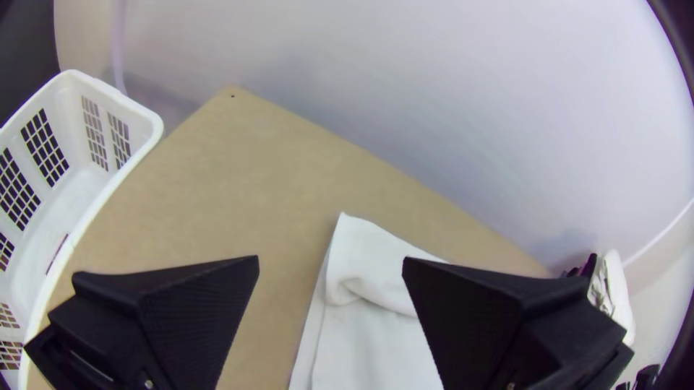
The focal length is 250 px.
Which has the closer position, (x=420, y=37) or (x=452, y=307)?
(x=452, y=307)

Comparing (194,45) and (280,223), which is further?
(194,45)

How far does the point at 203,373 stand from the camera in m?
0.057

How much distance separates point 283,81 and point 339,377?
1.482 feet

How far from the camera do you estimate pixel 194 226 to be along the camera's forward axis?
23.9 cm

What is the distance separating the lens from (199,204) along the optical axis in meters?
0.254

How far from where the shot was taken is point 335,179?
1.153ft

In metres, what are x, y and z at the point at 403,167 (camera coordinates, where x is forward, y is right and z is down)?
(0.479, 0.147, -0.064)

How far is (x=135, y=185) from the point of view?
0.230 meters

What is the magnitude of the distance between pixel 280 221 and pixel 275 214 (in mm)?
10

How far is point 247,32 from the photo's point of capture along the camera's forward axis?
1.134 ft

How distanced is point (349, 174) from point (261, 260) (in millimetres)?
185

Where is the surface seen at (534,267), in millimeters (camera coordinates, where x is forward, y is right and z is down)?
(459, 523, 173)

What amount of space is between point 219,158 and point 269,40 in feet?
0.747

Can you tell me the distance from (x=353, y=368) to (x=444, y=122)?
39.5 cm

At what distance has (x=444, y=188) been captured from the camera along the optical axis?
1.596 ft

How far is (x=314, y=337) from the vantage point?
8.84 inches

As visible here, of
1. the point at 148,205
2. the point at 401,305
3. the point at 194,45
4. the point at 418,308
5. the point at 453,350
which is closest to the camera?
the point at 453,350

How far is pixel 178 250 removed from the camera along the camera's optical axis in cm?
21.8

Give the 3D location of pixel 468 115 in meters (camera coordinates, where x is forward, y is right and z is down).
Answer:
(0.361, 0.238, -0.143)

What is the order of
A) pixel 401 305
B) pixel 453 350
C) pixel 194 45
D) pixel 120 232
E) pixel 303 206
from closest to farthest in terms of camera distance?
pixel 453 350
pixel 120 232
pixel 401 305
pixel 303 206
pixel 194 45

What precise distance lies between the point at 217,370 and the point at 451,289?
0.085m

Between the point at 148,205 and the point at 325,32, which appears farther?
the point at 325,32
